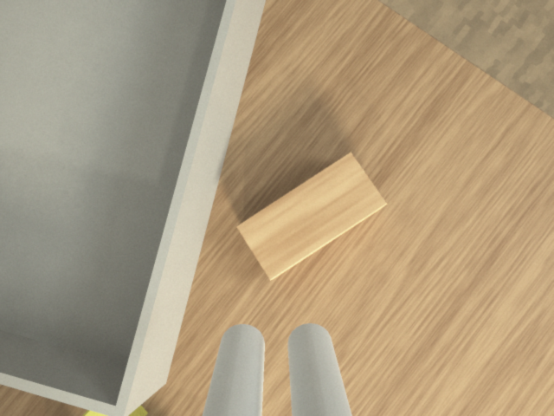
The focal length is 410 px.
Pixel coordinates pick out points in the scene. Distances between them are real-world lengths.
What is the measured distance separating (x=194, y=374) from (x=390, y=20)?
24.3 cm

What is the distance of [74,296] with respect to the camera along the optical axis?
0.24 metres

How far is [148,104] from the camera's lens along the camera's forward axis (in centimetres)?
25.4

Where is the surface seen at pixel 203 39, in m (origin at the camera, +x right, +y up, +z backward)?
(-0.046, 0.106, -0.257)

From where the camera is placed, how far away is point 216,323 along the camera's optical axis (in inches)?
9.27

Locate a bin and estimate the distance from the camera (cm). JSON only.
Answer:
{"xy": [109, 185], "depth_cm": 24.8}

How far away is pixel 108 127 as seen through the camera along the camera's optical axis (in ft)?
0.83

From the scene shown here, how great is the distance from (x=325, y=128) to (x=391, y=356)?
0.447ft

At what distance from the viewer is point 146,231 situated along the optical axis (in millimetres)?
243

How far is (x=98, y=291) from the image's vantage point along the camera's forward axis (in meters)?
0.24

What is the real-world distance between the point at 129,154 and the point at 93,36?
0.274 ft

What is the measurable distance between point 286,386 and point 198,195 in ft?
0.39

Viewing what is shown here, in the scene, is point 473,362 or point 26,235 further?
point 26,235

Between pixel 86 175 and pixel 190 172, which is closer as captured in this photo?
pixel 190 172

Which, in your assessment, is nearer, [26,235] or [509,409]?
[509,409]

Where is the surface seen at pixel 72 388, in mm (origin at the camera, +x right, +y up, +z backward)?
(-93, -82, -186)

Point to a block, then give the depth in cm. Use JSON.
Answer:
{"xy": [311, 216], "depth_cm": 21.5}

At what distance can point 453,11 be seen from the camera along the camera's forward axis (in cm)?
114.3

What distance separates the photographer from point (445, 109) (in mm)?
243
